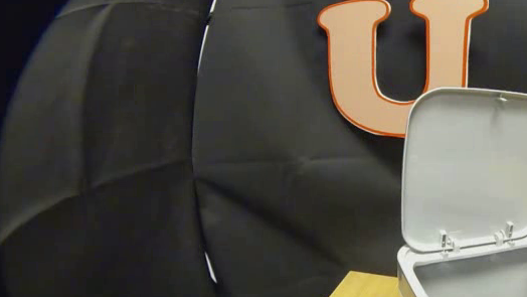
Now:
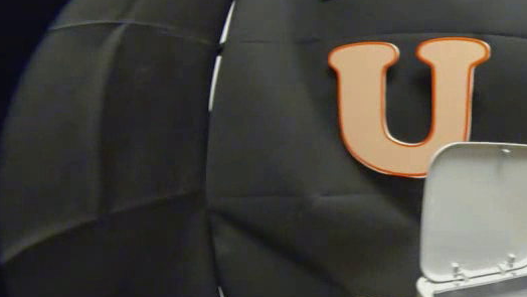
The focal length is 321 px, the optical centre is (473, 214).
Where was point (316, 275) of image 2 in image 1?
[306, 245]
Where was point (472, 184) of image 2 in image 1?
[462, 138]
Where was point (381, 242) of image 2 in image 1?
[372, 208]
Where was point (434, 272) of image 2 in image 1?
[419, 240]
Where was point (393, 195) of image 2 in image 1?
[385, 157]
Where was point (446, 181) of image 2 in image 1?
[431, 133]
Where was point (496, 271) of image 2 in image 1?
[491, 241]
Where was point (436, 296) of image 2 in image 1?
[419, 270]
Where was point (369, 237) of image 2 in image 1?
[361, 204]
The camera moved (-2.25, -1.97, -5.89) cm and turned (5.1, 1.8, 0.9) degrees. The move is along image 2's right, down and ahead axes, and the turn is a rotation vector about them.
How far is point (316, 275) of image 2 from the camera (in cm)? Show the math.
Same point in image 1: (306, 245)
Lens distortion: too large to triangulate
Estimated depth: about 74.0 cm
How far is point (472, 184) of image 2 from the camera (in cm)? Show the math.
Same point in image 1: (462, 138)
Lens distortion: too large to triangulate
Estimated depth: about 40.9 cm
